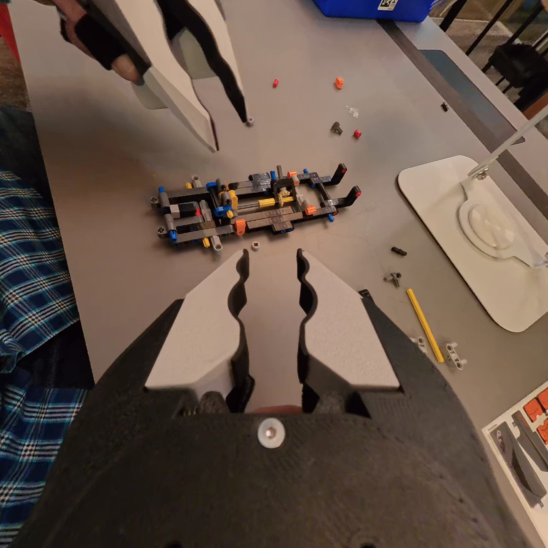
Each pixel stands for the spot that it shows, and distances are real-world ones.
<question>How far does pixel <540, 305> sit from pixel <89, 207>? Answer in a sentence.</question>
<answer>The distance is about 48.0 cm.</answer>
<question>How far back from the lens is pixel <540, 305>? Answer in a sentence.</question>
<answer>It's roughly 26.6 cm from the lens.</answer>
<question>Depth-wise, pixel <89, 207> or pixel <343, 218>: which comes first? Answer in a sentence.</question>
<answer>The nearer one is pixel <89, 207>.</answer>
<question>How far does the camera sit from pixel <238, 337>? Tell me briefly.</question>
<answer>7.6 cm.</answer>
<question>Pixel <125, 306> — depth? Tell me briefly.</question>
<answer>Close to 17.6 cm.</answer>
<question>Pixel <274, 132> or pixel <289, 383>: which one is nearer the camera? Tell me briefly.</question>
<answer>Pixel <289, 383>.</answer>
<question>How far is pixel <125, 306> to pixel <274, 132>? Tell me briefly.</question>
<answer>Best guess: 25.0 cm.</answer>
